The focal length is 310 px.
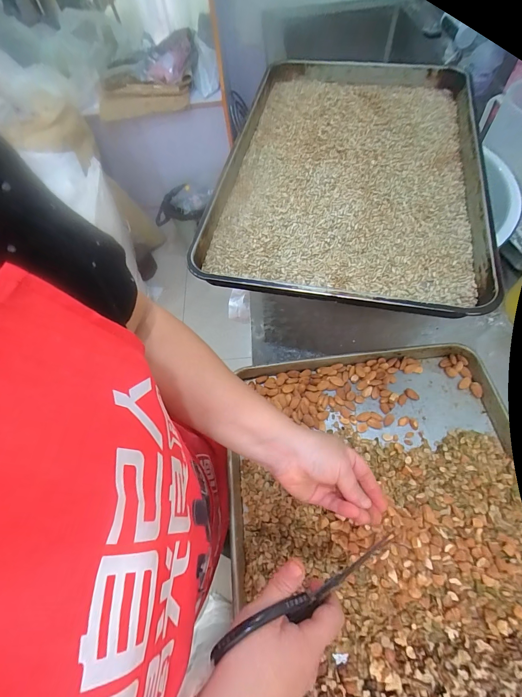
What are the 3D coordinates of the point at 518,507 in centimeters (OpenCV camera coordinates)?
(33.5, 20.7, 40.6)

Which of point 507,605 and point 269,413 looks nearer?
point 269,413

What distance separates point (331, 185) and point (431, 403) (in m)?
0.391

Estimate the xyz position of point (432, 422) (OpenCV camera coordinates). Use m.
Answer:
(0.261, 0.112, 0.475)

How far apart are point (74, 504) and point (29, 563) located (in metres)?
0.025

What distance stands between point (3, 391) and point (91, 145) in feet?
5.370

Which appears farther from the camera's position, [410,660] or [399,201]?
[399,201]

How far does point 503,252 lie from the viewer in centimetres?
59.2

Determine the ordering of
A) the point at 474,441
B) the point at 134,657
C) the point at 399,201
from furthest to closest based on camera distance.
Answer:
the point at 399,201, the point at 474,441, the point at 134,657

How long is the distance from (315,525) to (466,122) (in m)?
0.710

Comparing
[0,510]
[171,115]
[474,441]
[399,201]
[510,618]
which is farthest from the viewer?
[171,115]

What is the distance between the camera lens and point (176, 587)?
0.203m

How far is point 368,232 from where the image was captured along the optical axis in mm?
471

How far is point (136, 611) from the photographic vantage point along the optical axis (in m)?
0.159

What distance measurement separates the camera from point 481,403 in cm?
48.0

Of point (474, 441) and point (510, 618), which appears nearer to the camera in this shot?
point (510, 618)

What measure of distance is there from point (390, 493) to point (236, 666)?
0.271m

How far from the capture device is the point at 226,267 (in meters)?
0.453

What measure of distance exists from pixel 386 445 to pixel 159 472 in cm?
36.8

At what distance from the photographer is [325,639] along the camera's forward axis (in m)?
0.262

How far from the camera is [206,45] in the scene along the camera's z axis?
1154 mm

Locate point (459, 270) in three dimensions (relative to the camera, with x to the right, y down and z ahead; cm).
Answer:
(27.0, -10.6, 42.6)

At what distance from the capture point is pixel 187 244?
1.682m
